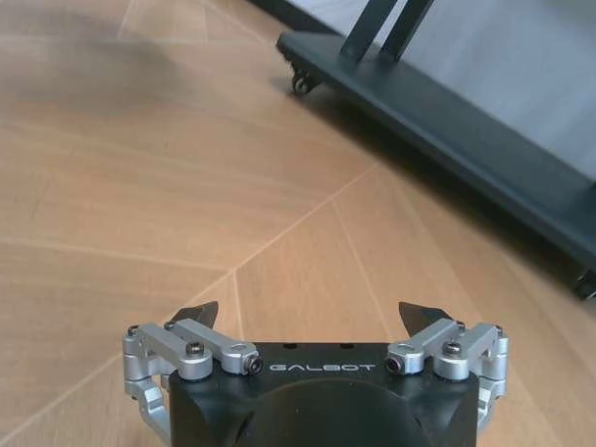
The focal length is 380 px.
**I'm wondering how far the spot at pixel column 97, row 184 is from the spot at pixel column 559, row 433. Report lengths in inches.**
Roughly 18.6 in.

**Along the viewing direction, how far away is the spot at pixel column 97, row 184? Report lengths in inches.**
Roughly 13.0 in.

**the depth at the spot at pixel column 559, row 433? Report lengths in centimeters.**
Roughly 35.2 cm.

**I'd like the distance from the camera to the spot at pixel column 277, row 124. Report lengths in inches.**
Roughly 22.7 in.

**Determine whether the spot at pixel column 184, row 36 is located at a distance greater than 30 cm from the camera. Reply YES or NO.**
YES.

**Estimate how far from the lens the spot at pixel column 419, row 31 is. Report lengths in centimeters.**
Roughly 92.3 cm.

